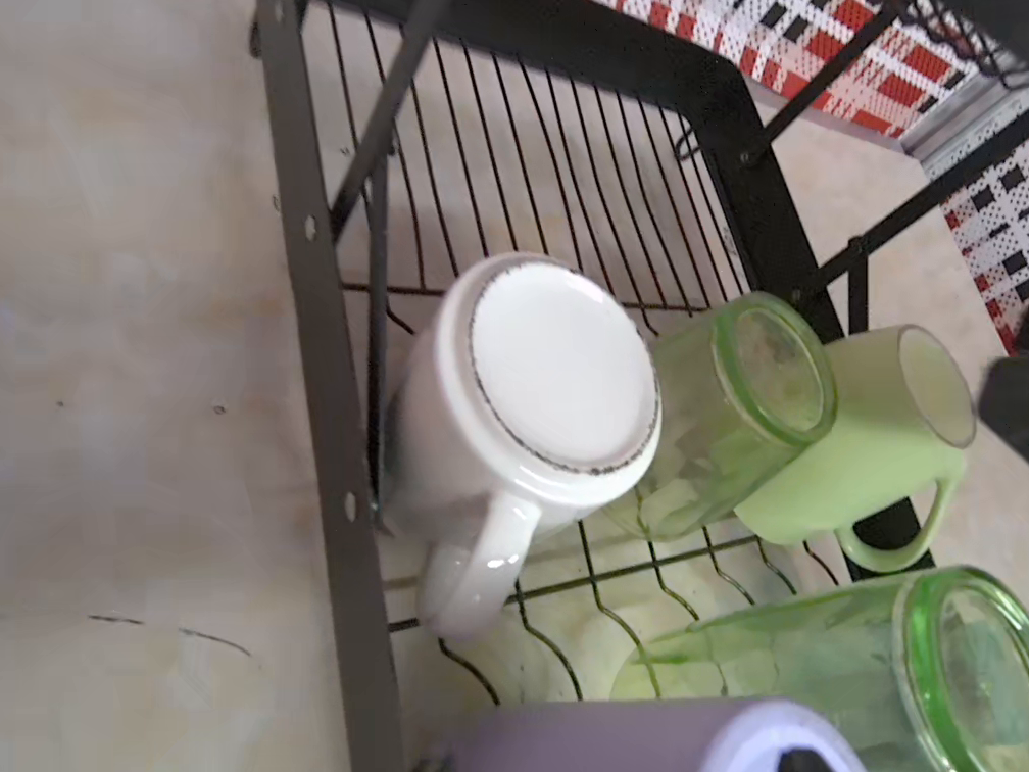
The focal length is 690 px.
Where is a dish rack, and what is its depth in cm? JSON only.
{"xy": [484, 114], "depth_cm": 39.6}
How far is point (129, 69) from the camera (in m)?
0.287
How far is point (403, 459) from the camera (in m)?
0.216
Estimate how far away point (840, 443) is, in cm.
29.9
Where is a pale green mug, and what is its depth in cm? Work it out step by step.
Location: (892, 446)
Endpoints: (831, 530), (936, 340)
Size in pixels = sqrt((936 - 831)^2 + (530 - 340)^2) = 217 px
Actual size: about 9.5 cm
Distance from the camera = focal length * actual size / size in pixels = 690 * 9.5 / 217 = 30.2 cm
